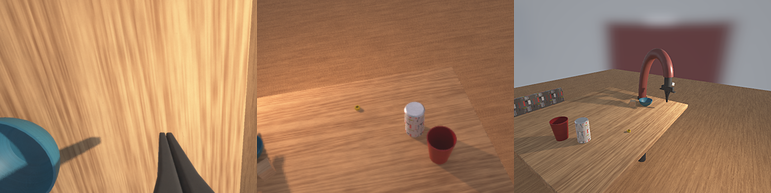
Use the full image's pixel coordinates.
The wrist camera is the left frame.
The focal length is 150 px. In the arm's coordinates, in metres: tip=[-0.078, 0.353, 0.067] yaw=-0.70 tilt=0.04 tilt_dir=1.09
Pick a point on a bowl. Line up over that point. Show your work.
Bowl: at (25, 161)
Going straight down, the gripper lands at: (158, 112)
Offset right in the picture ≈ -0.186 m
Offset up in the picture ≈ -0.080 m
Picture right, in the arm's axes = (cos(yaw), sin(yaw)) = (cos(-0.70), sin(-0.70)) = (0.765, -0.644)
Picture up, in the arm's axes = (-sin(yaw), cos(yaw)) = (0.644, 0.765)
Move = offset right × picture right + offset up × picture up = -0.186 × (0.765, -0.644) + (-0.080) × (0.644, 0.765) = (-0.194, 0.059) m
Target = tip + move = (-0.078, 0.353) + (-0.194, 0.059) = (-0.272, 0.412) m
Length of the move = √((-0.194)² + 0.059²) = 0.203 m
Lined up to begin with (within 0.02 m)? 0.203 ≥ 0.02, so no
